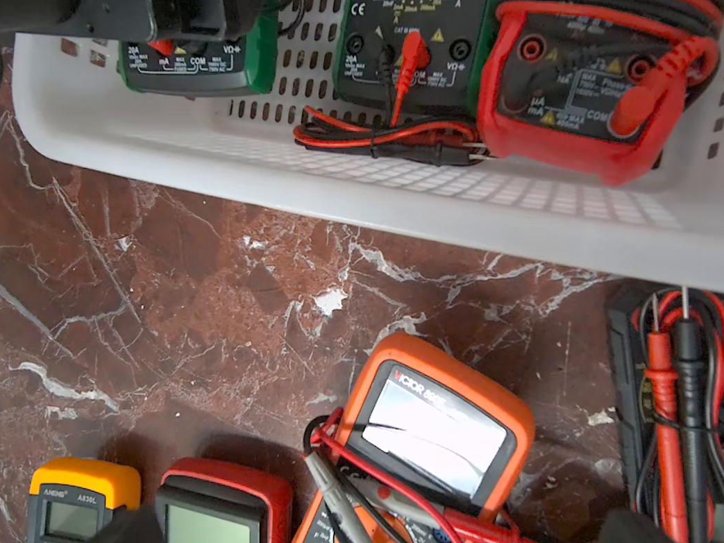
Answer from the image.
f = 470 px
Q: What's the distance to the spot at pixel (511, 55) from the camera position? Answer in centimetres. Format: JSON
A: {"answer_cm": 18.5}
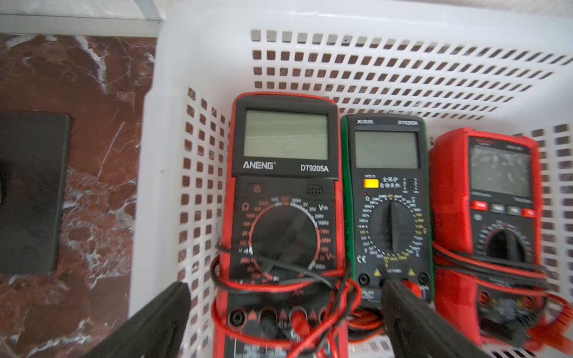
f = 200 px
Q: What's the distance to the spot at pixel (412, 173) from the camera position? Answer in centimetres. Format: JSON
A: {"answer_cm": 19.3}
